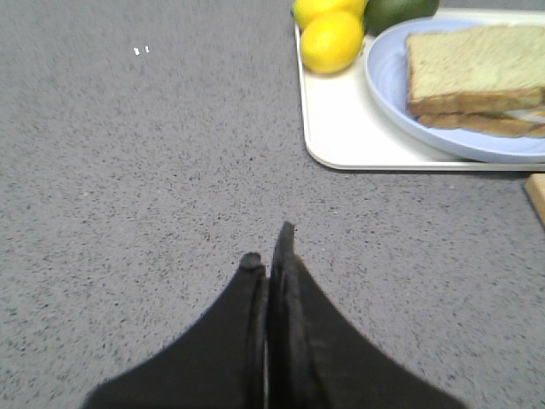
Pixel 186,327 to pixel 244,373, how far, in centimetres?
About 24.0 cm apart.
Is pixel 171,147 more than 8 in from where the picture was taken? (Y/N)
Y.
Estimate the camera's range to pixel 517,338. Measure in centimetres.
Depth: 29.4 cm.
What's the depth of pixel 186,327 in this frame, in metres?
Estimated at 0.293 m.
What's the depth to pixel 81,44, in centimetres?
Roughly 50.1 cm from the viewpoint.
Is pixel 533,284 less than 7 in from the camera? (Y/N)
N.
